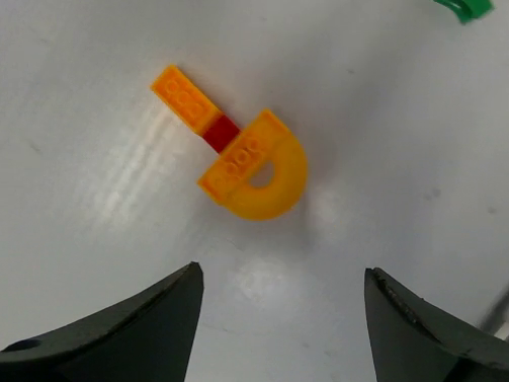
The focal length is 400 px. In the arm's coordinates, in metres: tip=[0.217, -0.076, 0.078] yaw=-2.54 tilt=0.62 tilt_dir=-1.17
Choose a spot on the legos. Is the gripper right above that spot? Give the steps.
Legos: at (241, 157)
Spot straight below the gripper: (270, 223)
Offset right in the picture ≈ -0.014 m
Offset up in the picture ≈ 0.039 m
Picture right, in the arm's axes = (cos(yaw), sin(yaw)) = (cos(-2.54), sin(-2.54)) = (-0.824, -0.566)
Picture up, in the arm's axes = (-sin(yaw), cos(yaw)) = (0.566, -0.824)
Move = offset right × picture right + offset up × picture up = -0.014 × (-0.824, -0.566) + 0.039 × (0.566, -0.824) = (0.034, -0.024) m
New position = tip + move = (0.217, -0.076) + (0.034, -0.024) = (0.251, -0.100) m
Length of the move = √(0.034² + (-0.024)²) = 0.042 m
Lined up (within 0.02 m)? 0.042 ≥ 0.02, so no
